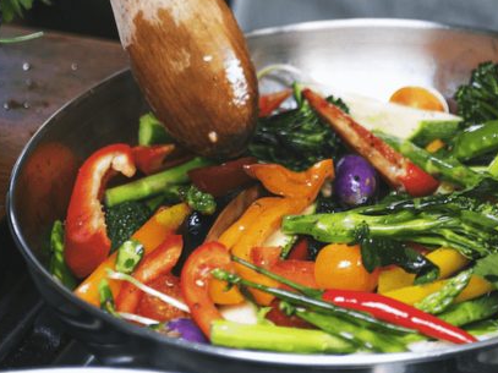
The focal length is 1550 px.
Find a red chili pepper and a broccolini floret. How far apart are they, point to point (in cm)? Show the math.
Red chili pepper: pixel (399, 316), depth ~ 58.3 cm
Broccolini floret: pixel (416, 224), depth ~ 62.9 cm
Difference in the image plane ~ 2.9 cm
Depth difference = 62.9 - 58.3 = 4.6 cm
Total distance = sqrt(difference in the image plane**2 + depth difference**2) = sqrt(2.9**2 + 4.6**2) = 5.4 cm
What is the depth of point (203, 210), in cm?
65.7
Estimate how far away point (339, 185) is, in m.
0.662
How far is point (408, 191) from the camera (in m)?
0.663
